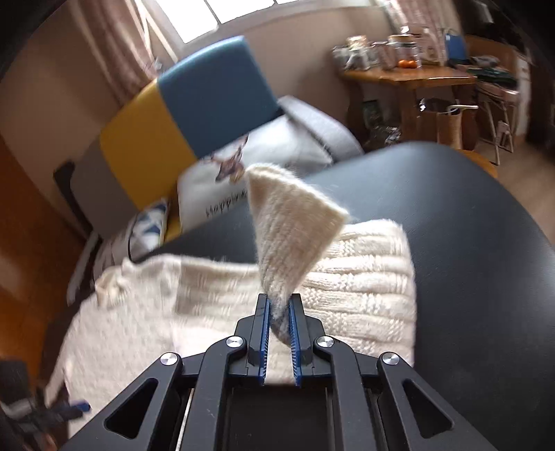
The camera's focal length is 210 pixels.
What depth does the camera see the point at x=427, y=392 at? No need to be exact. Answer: 0.04 meters, roughly.
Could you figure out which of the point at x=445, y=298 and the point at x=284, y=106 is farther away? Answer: The point at x=284, y=106, it's more distant.
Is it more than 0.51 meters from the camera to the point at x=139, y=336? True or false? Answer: false
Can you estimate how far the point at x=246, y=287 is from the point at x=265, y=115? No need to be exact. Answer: It comes to 0.70 meters.
